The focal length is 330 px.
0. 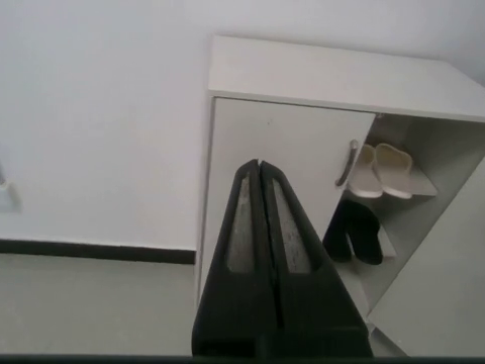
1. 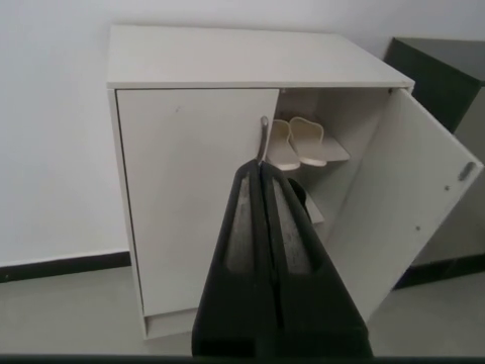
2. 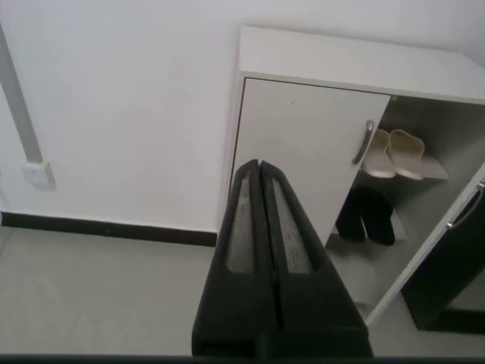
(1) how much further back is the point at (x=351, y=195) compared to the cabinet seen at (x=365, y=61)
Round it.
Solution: Roughly 27 cm
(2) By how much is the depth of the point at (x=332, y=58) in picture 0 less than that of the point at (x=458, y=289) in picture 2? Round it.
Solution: 21 cm
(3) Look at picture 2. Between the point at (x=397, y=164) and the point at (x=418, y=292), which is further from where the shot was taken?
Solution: The point at (x=418, y=292)
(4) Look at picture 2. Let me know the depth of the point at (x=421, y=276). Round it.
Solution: Roughly 86 cm
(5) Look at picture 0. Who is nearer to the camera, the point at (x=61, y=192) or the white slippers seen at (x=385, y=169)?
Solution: The white slippers seen at (x=385, y=169)
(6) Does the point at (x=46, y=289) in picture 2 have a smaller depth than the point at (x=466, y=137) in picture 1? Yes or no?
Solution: No
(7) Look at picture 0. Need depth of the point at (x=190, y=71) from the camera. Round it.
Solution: Roughly 60 cm
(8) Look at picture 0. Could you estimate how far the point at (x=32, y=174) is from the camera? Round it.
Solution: Roughly 72 cm
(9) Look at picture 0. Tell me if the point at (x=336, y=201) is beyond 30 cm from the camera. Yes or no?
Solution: Yes
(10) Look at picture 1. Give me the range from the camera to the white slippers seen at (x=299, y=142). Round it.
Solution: Roughly 62 cm
